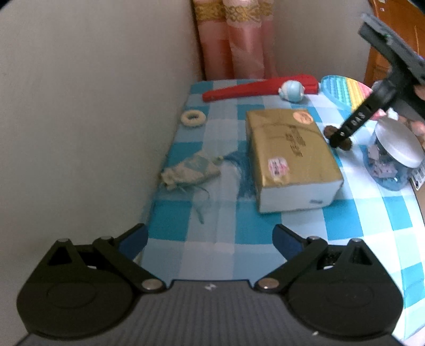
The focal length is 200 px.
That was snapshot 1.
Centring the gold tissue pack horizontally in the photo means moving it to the left.
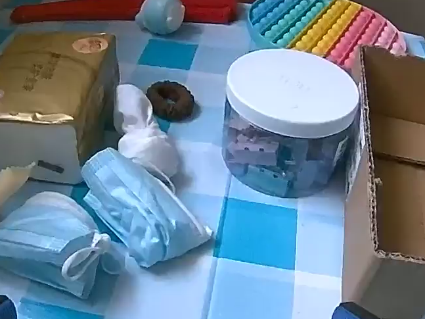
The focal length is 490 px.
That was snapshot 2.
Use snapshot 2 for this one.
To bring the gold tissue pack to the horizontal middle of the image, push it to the right.
